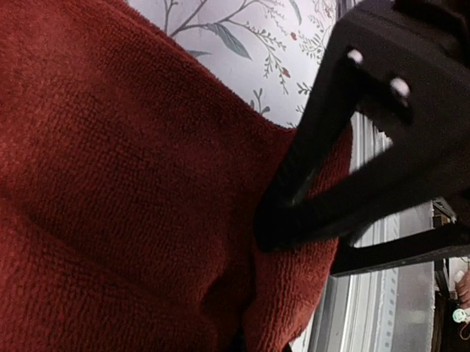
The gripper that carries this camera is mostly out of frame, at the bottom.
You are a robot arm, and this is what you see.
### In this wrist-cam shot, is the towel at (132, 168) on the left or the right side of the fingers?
Left

